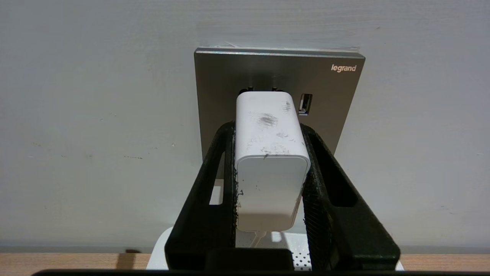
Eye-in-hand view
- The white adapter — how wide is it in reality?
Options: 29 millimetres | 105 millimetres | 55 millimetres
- 29 millimetres
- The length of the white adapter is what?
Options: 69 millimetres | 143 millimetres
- 69 millimetres
